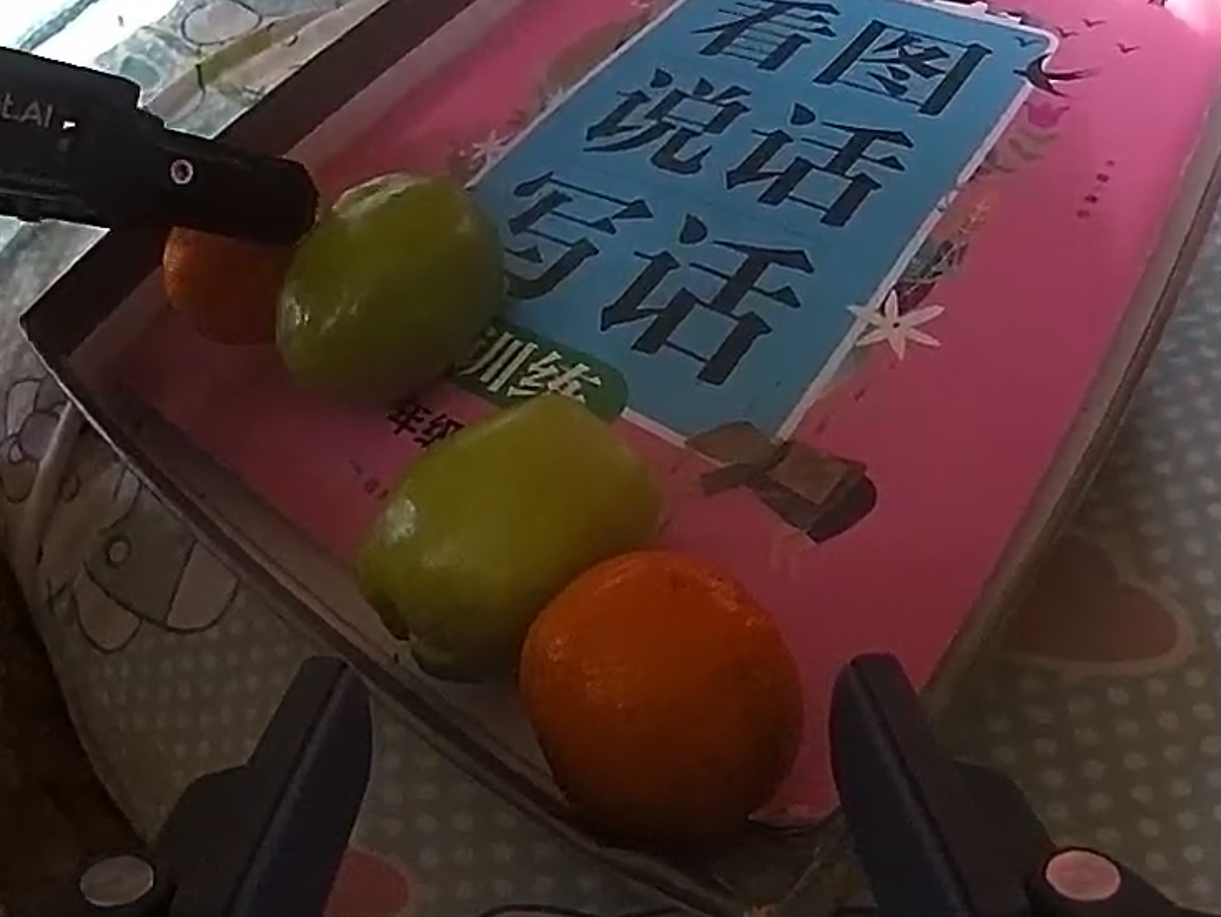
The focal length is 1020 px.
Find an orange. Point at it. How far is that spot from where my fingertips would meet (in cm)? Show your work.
Where the fingertips would meet: at (616, 695), depth ≈ 12.9 cm
Orange: at (661, 688), depth ≈ 12.3 cm
Ahead = object depth - fingertip depth = 12.3 - 12.9 = -0.6 cm
Right of the fingertips ≈ 0.5 cm
Down from the fingertips ≈ -0.3 cm
Straight-line distance = √(ahead² + right² + down²) = √((-0.6)² + 0.5² + (-0.3)²) = 0.8 cm
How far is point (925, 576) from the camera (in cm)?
16.4
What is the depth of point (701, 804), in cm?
12.3
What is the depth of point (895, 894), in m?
0.086
